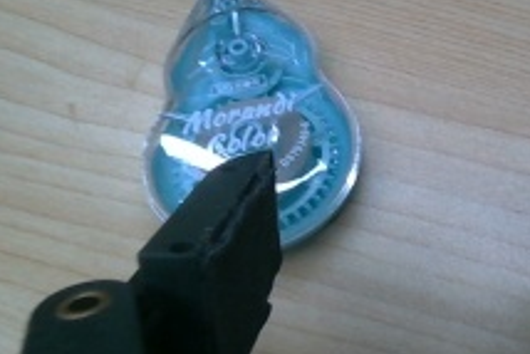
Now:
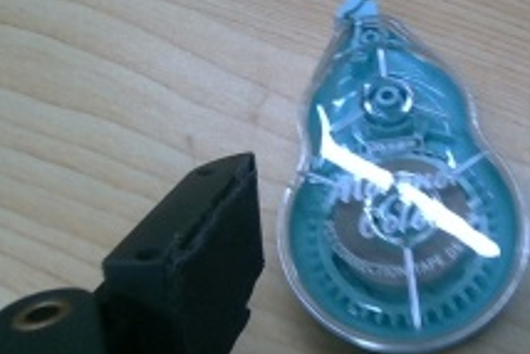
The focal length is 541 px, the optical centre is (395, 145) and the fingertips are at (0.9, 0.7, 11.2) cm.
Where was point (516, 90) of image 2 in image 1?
[364, 42]
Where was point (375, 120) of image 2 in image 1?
[229, 68]
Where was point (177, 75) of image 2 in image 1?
[61, 54]
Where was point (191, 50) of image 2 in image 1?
[75, 33]
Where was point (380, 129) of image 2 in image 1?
[232, 76]
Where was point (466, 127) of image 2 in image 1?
[310, 69]
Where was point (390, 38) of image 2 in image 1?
[245, 2]
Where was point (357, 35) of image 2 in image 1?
[217, 3]
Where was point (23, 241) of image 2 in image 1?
out of view
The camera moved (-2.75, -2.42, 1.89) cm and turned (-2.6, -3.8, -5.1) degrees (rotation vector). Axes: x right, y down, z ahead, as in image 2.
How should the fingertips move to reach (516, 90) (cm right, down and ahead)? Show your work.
In image 1: (364, 42)
Lens distortion: small
Without the rotation = (364, 42) rotated by (2.6, 3.8, 5.1) degrees = (410, 16)
Shift in x = 410 - 516 = -106 px
Pixels from centre = 410 - 395 = 15 px
Depth = (focal length × move right - pixels from centre × move ahead) / shift = (541 × (-2.75) - 15 × 1.89) / (-106) = (-1487.75 - 28.35) / (-106) = -1516.1 / (-106) = 14.3 cm
Right of the camera = (x - centre x) × depth / focal length = (516 - 395) × 14.3 / 541 = 3.2 cm
Down from the camera = (y - centre y) × depth / focal length = (90 - 145) × 14.3 / 541 = -1.5 cm
From the fingertips = (right, down, depth) - fingertips = (3.2, -1.5, 14.3) - (0.9, 0.7, 11.2) = (2.3, -2.2, 3.1) cm
Between the fingers? no
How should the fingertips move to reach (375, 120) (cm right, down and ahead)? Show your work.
In image 1: (229, 68)
Lens distortion: small
Without the rotation = (229, 68) rotated by (2.6, 3.8, 5.1) degrees = (275, 32)
Shift in x = 275 - 375 = -100 px
Pixels from centre = 275 - 395 = -120 px
Depth = (focal length × move right - pixels from centre × move ahead) / shift = (541 × (-2.75) - (-120) × 1.89) / (-100) = (-1487.75 - (-226.8)) / (-100) = -1260.95 / (-100) = 12.6 cm
Right of the camera = (x - centre x) × depth / focal length = (375 - 395) × 12.6 / 541 = -0.5 cm
Down from the camera = (y - centre y) × depth / focal length = (120 - 145) × 12.6 / 541 = -0.6 cm
From the fingertips = (right, down, depth) - fingertips = (-0.5, -0.6, 12.6) - (0.9, 0.7, 11.2) = (-1.4, -1.3, 1.4) cm
Between the fingers? no
